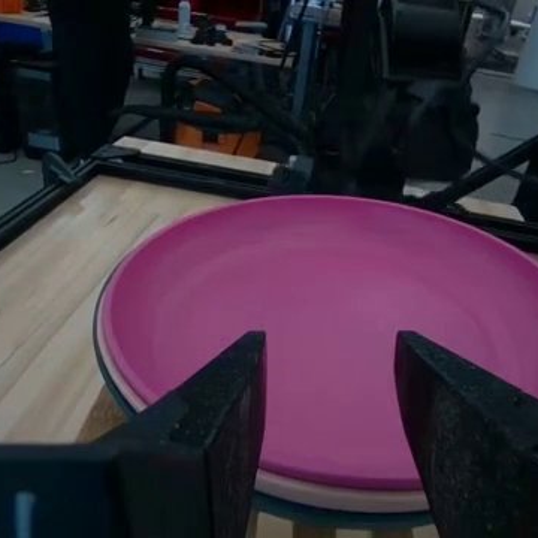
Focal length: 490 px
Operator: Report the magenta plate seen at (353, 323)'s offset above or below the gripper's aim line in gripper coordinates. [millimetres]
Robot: Down by 47 mm.
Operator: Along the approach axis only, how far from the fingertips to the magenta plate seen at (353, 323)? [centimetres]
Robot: 11 cm.
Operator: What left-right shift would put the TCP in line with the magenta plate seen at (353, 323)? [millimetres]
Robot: Right by 18 mm.
